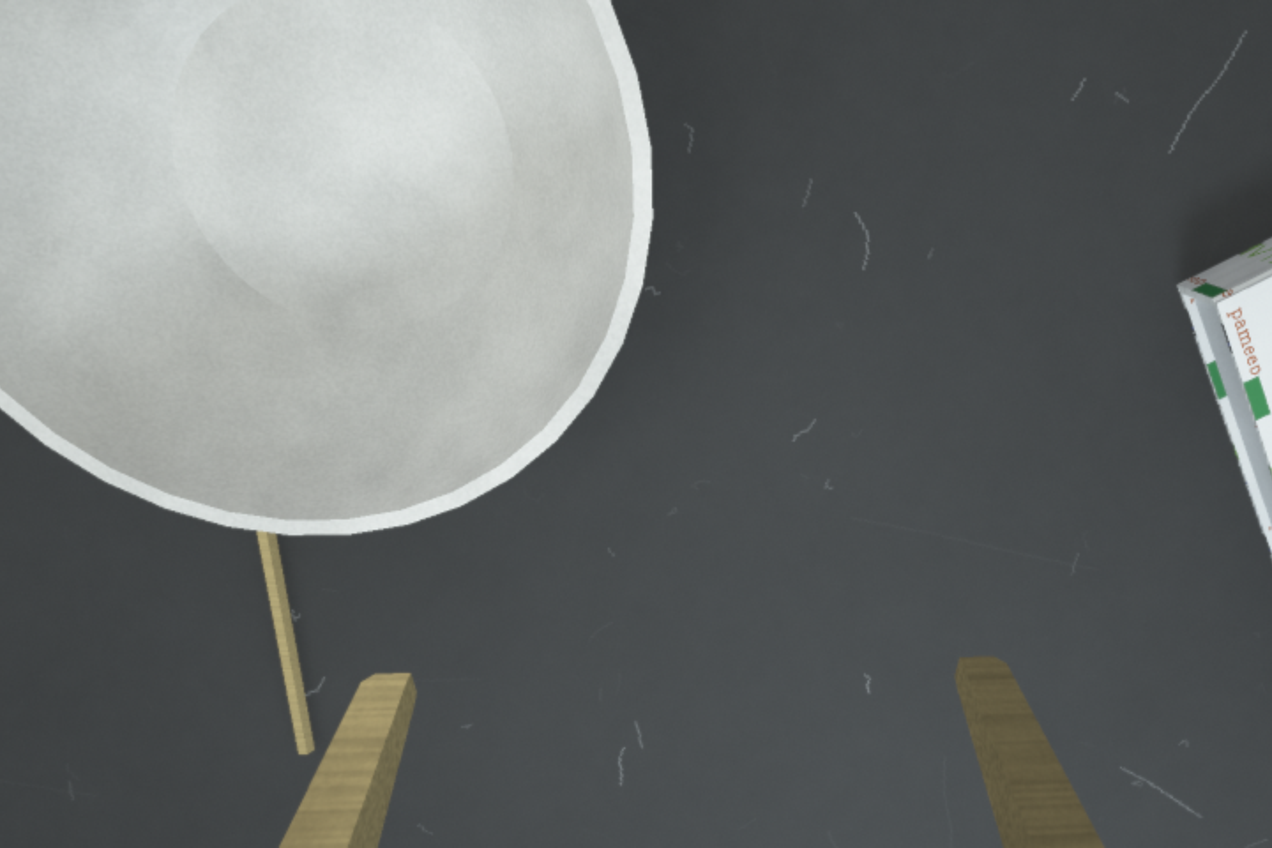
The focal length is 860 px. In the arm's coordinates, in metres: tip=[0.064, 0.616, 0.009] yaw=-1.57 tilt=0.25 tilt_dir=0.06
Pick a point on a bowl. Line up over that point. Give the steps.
Bowl: pixel (302, 242)
Where the gripper would land: (690, 467)
Gap right in the image ~ -0.078 m
Gap up in the image ~ 0.052 m
Image right, in the arm's axes = (cos(yaw), sin(yaw)) = (cos(-1.57), sin(-1.57)) = (0.001, -1.000)
Image up, in the arm's axes = (-sin(yaw), cos(yaw)) = (1.000, 0.001)
Move = gap right * image right + gap up * image up = -0.078 * (0.001, -1.000) + 0.052 * (1.000, 0.001) = (0.052, 0.078) m
Target = tip + move = (0.064, 0.616) + (0.052, 0.078) = (0.116, 0.694) m
Distance to move = sqrt(0.052**2 + 0.078**2) = 0.094 m
Lined up before moving (within 0.02 m)? 0.094 >= 0.02, so no
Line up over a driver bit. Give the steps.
Driver bit: pixel (285, 640)
Where the gripper would land: (690, 467)
Gap right in the image ~ -0.098 m
Gap up in the image ~ -0.043 m
Image right, in the arm's axes = (cos(yaw), sin(yaw)) = (cos(-1.57), sin(-1.57)) = (0.001, -1.000)
Image up, in the arm's axes = (-sin(yaw), cos(yaw)) = (1.000, 0.001)
Move = gap right * image right + gap up * image up = -0.098 * (0.001, -1.000) + (-0.043) * (1.000, 0.001) = (-0.043, 0.098) m
Target = tip + move = (0.064, 0.616) + (-0.043, 0.098) = (0.021, 0.714) m
Distance to move = sqrt((-0.043)**2 + 0.098**2) = 0.107 m
Lined up before moving (within 0.02 m)? 0.107 >= 0.02, so no
